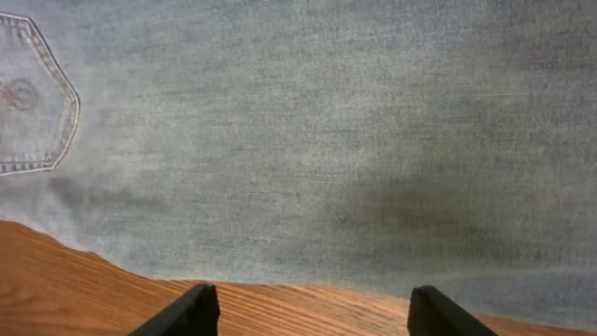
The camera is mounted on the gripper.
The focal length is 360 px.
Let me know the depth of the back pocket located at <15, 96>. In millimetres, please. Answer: 298 millimetres
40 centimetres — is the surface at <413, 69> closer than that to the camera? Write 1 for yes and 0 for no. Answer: 1
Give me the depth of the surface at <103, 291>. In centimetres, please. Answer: 32.7 centimetres
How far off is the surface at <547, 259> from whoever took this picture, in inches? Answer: 6.8 inches
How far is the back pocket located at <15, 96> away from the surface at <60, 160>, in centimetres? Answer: 6.7 centimetres
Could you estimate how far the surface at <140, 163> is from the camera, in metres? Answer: 0.257 metres
